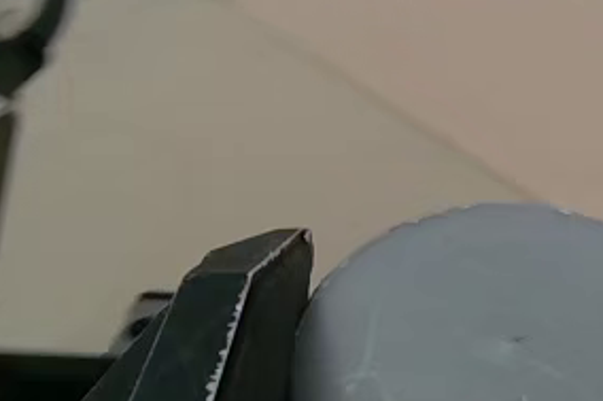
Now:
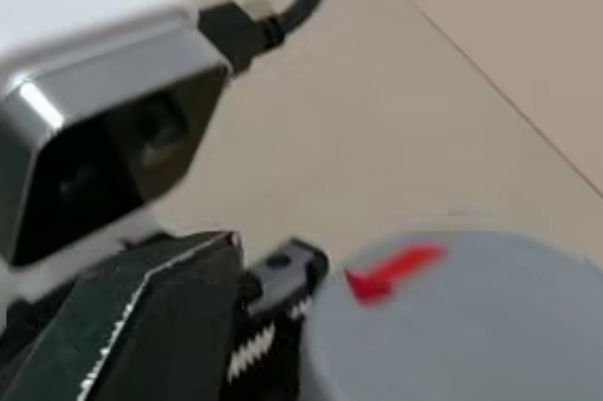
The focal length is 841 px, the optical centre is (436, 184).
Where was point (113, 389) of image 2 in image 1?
on the gripper
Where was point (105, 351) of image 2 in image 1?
on the gripper
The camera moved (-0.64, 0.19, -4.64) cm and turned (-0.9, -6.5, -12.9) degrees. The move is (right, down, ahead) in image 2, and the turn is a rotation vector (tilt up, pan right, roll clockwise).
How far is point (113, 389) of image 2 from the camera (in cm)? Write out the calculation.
Match in image 1: it moves with the camera, so can't triangulate
Depth by eye: about 6.6 cm
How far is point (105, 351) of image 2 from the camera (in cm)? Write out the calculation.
Match in image 1: it moves with the camera, so can't triangulate
Depth by eye: about 6.8 cm
